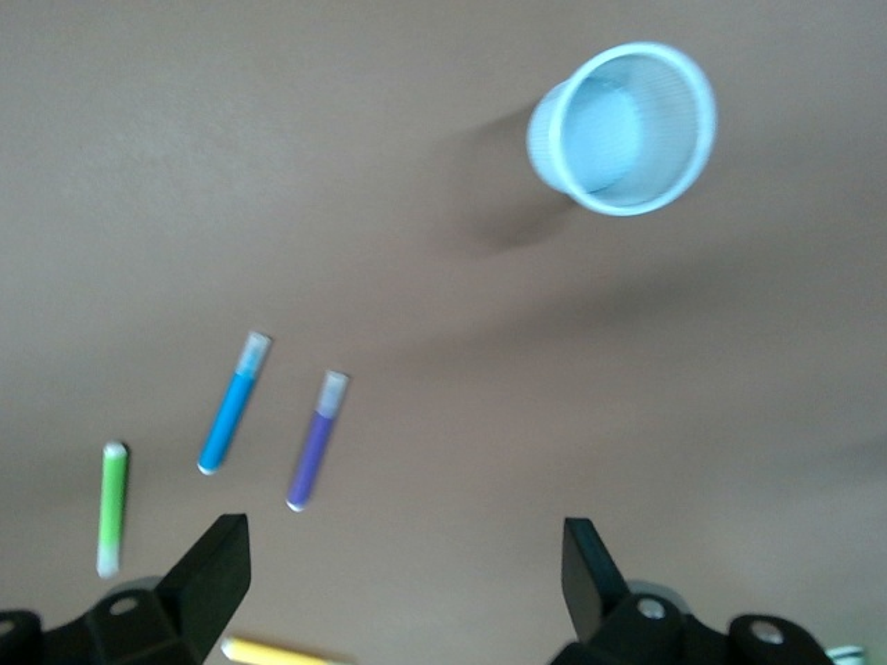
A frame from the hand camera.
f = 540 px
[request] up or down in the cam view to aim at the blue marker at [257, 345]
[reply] up
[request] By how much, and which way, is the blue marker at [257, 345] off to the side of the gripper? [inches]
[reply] left: 5.4
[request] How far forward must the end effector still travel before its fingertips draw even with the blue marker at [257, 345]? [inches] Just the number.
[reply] 10.4
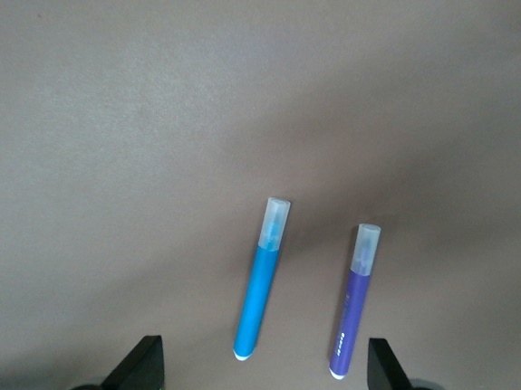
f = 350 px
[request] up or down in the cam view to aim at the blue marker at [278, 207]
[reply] up
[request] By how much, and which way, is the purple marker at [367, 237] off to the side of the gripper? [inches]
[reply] right: 2.5
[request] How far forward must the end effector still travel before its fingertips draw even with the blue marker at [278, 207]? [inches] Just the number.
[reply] 3.3
